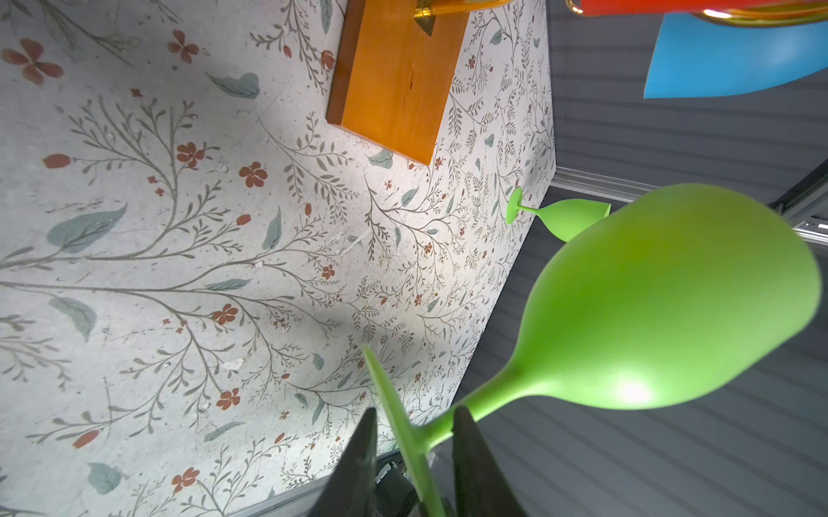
Question: distance left right from fingers to the rack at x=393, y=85 in centimeters? Count right as positive.
Answer: -1.6

Question: Determine the vertical component, in the gripper camera image, of the rack's offset from the gripper's pointing line. Give it in centimeters. Use signs: + is down.
Answer: -9.9

Question: Would the rack remain out ahead of the end effector after it moves 10 centimeters forward?
Answer: yep

